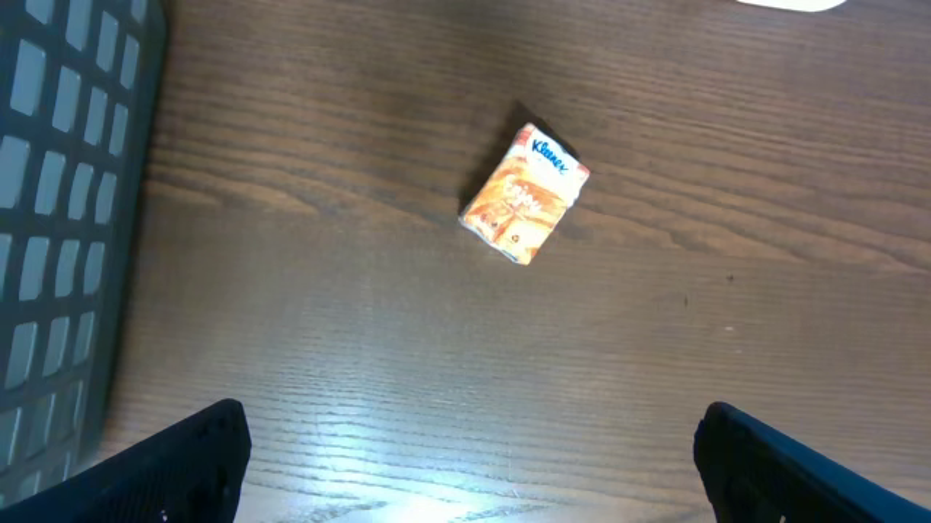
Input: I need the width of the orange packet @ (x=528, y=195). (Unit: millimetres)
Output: 51
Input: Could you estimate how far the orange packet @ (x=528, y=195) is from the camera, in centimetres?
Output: 29.0
